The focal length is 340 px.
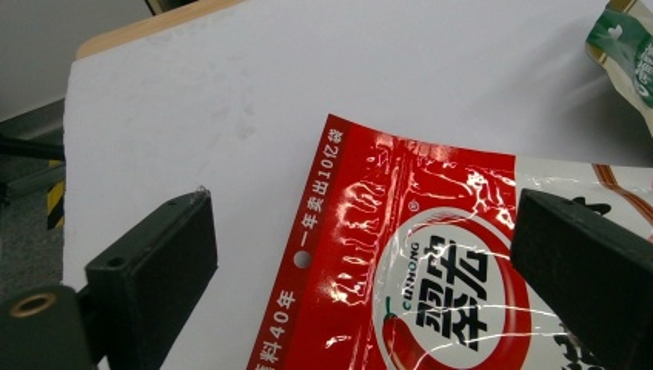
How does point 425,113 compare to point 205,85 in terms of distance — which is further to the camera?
point 205,85

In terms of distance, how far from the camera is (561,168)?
0.167 metres

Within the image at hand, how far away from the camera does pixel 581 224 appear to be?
0.073 m

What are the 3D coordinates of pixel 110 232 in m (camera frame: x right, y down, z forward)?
(-0.125, 0.027, 0.192)

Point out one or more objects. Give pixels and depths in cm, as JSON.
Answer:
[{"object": "red pouch", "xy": [431, 261], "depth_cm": 15.0}]

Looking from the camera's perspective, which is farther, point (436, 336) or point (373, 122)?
point (373, 122)

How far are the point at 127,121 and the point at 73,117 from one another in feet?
0.162

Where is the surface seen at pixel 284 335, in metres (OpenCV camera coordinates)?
(-0.018, 0.062, 0.138)

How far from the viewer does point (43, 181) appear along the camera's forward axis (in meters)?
1.162

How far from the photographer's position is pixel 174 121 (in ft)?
0.793

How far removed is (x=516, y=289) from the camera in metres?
0.139

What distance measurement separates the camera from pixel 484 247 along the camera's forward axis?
151 millimetres

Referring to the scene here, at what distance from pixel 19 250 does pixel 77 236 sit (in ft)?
3.739

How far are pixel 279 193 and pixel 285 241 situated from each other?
0.101 feet

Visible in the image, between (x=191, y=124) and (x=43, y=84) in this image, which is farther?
(x=43, y=84)

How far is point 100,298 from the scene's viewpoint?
61mm

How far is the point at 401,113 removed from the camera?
218 mm

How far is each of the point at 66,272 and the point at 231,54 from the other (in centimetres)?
19.7
